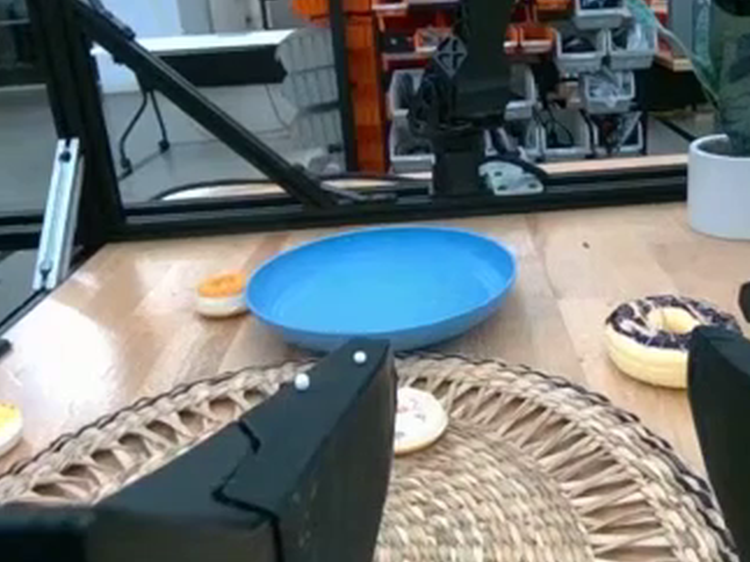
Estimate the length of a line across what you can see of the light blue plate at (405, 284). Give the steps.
Real size ~ 18.8 cm
Edges: (247, 289), (509, 289)
Apparent size = 509 - 247 = 262 px
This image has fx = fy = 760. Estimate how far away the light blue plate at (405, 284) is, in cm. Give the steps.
Distance = focal length * real size / apparent size = 760 * 18.8 / 262 = 54.5 cm
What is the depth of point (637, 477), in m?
0.358
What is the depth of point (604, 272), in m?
0.612
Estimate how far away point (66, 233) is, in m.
0.673
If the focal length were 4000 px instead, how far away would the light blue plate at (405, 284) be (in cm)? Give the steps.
Distance = focal length * real size / apparent size = 4000 * 18.8 / 262 = 287.0 cm
